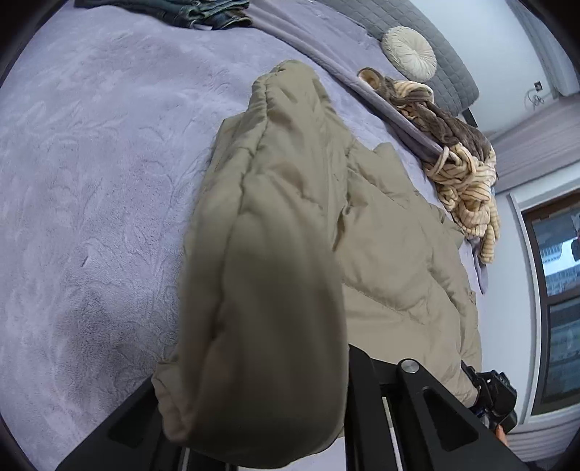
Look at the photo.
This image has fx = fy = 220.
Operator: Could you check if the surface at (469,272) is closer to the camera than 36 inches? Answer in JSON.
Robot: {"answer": true}
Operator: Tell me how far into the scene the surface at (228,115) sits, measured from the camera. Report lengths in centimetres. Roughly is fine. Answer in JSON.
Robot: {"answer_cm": 18}
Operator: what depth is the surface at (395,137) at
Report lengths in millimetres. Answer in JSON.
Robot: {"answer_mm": 468}
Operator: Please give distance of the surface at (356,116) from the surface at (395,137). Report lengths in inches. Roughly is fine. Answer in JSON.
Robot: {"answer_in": 7}
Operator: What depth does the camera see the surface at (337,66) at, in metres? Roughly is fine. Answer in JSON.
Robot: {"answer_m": 0.36}
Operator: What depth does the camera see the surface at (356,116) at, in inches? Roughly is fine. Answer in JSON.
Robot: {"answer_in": 14}
